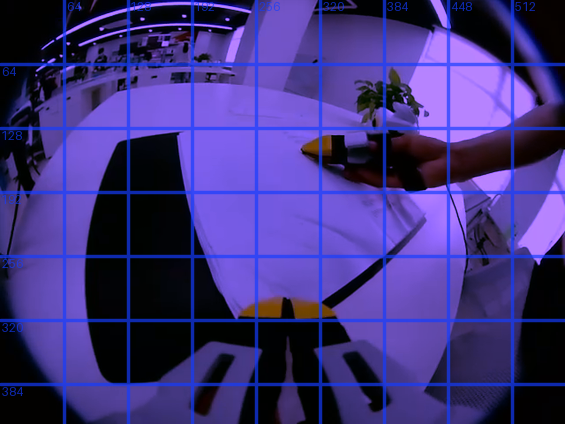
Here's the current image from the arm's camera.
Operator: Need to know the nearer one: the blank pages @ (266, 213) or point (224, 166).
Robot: the blank pages @ (266, 213)
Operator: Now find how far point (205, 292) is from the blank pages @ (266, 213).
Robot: 0.093 metres
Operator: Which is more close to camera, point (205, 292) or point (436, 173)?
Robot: point (205, 292)
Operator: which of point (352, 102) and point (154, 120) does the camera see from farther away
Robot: point (352, 102)
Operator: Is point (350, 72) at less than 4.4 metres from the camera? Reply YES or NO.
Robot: YES
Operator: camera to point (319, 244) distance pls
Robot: 0.166 metres
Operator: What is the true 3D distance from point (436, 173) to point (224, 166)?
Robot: 0.274 metres
